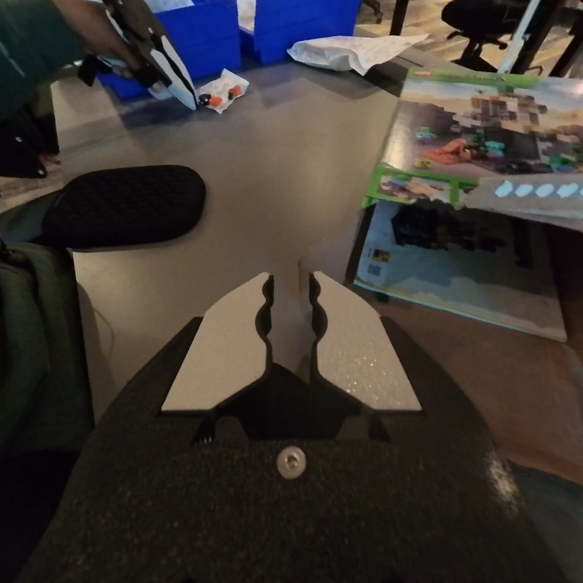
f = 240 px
Prompt: Between the spot at pixel (138, 124) and the spot at pixel (350, 385), what's closest to the camera?
A. the spot at pixel (138, 124)
B. the spot at pixel (350, 385)
Response: B

Prompt: Looking at this photo, what's the depth of the spot at pixel (400, 358)?
A. 1.5 inches
B. 3.0 inches
C. 6.3 inches
D. 0.7 inches
Response: B

Prompt: Next, the distance between the spot at pixel (284, 428) and the spot at pixel (400, 358).
A. 9.1 inches
B. 4.6 inches
Response: B

Prompt: Of the spot at pixel (469, 264) and the spot at pixel (284, 428), is the latter farther from the camera?
A. Yes
B. No
Response: B

Prompt: Please report how much more distance separates the camera from the spot at pixel (21, 311) than from the spot at pixel (10, 419).
A. 14.3 inches
B. 3.1 inches
C. 6.7 inches
D. 1.5 inches
Response: D

Prompt: Next, the distance between the spot at pixel (469, 264) and the spot at pixel (10, 419).
A. 15.1 inches
B. 7.5 inches
Response: A

